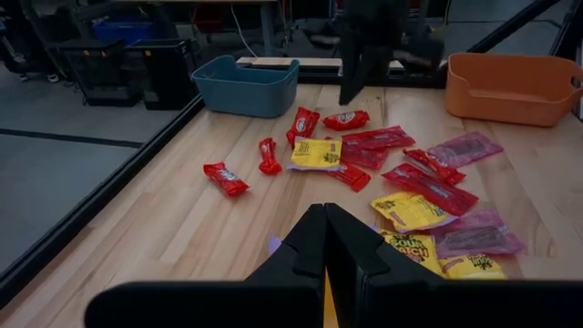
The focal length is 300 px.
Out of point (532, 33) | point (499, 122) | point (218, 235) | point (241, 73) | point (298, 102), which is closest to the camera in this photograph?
point (218, 235)

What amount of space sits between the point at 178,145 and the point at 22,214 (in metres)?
1.696

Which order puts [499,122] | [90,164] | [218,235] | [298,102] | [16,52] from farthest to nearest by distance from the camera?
[16,52], [90,164], [298,102], [499,122], [218,235]

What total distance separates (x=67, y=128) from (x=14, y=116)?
71.3 centimetres

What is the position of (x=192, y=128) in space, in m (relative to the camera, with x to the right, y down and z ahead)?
(-0.200, -0.076, 0.584)

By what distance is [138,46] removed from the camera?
88.48 inches

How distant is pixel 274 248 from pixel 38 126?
9.774 feet

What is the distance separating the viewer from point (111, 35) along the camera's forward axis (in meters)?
2.838

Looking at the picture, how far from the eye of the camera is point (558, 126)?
50.6cm

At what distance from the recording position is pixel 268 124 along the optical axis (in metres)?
0.573

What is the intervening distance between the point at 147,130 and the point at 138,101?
1.976 feet

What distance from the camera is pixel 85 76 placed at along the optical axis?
2534 millimetres

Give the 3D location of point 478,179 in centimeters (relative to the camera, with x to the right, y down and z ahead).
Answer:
(26.3, 1.8, 41.6)

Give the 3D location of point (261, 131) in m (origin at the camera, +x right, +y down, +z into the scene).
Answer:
(-0.059, -0.065, 0.553)

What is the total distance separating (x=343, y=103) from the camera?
0.399 meters

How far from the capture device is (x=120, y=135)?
2.211 m

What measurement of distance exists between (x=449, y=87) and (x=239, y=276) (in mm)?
488

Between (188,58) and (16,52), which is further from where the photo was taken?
(16,52)

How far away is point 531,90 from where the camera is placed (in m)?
0.571

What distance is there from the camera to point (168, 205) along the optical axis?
41.6cm

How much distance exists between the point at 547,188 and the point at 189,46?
8.089ft

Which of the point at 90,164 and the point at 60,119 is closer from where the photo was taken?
the point at 90,164
